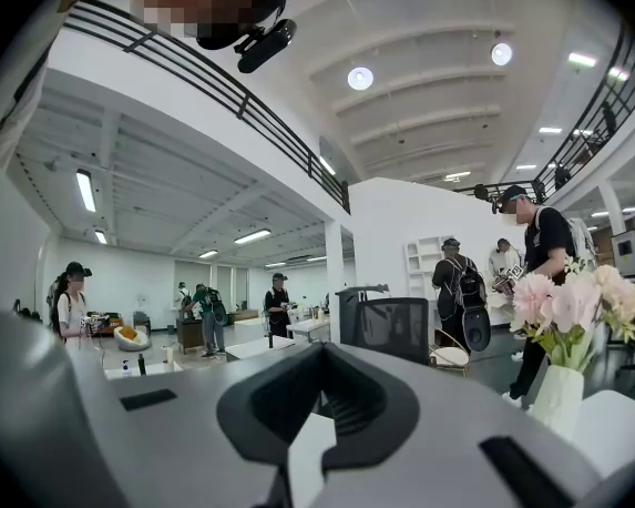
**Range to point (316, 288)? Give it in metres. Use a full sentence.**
From where the picture was taken, point (316, 288) is about 7.327 m away.

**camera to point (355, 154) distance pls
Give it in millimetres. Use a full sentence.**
The z-distance from the camera to point (355, 154) is 5922 mm.

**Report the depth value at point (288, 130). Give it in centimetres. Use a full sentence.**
Along the camera's viewing axis, point (288, 130) is 263.2 cm out.

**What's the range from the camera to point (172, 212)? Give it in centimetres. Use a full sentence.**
The distance from the camera to point (172, 212) is 284.4 cm.

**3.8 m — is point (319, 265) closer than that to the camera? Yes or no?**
no

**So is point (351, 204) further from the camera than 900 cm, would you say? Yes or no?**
no

